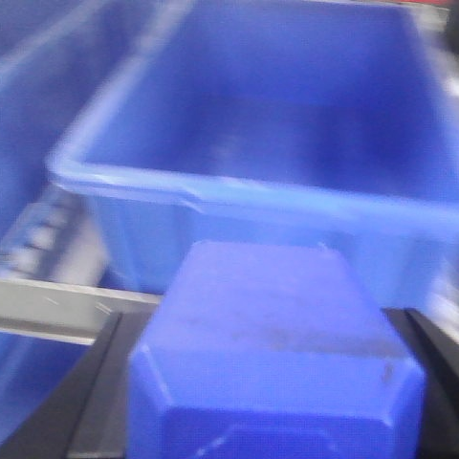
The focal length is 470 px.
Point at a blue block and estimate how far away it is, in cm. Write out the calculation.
Position in the image: (273, 353)
Edge pixels: (133, 349), (409, 349)
Size in pixels = 409 - 133 = 276 px
Physical size ≈ 4.2 cm
Depth = focal length · physical size / size in pixels = 470 · 4.2 / 276 = 7.2 cm
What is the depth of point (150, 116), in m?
0.57
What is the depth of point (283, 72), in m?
0.78
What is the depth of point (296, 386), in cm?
6.6
